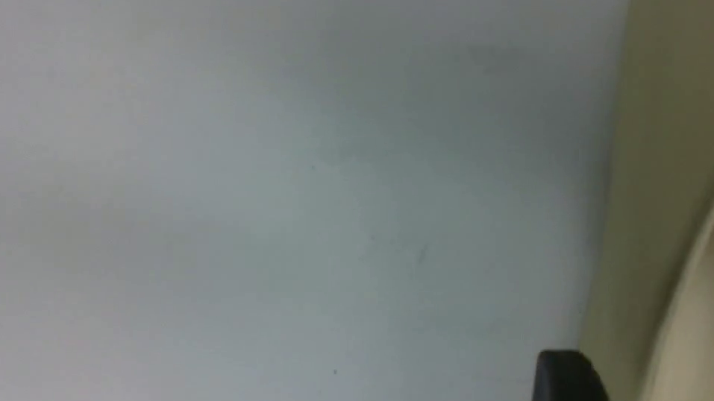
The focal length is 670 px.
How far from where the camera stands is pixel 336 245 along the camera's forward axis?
0.616 ft

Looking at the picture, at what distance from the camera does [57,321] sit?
0.189 m

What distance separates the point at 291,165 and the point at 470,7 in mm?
68

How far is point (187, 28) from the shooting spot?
0.640 feet

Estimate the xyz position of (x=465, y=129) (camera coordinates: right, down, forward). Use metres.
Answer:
(0.031, -0.020, 0.190)

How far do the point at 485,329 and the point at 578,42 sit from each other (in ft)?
0.282

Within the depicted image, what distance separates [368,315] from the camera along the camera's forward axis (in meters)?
0.186

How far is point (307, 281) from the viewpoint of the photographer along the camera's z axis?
0.187m

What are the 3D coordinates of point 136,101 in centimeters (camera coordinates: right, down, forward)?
(-6.1, -2.7, 19.4)

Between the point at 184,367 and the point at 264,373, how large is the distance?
0.071 ft

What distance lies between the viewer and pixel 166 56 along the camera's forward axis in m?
0.195

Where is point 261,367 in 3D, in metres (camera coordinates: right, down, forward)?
(-0.026, 0.046, 0.185)

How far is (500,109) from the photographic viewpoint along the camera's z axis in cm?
19.0

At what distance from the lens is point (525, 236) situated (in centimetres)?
18.6

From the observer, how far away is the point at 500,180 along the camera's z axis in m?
0.188

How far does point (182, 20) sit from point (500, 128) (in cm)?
9.4

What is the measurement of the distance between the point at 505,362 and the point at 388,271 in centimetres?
4.1

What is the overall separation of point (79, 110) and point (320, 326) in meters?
0.089
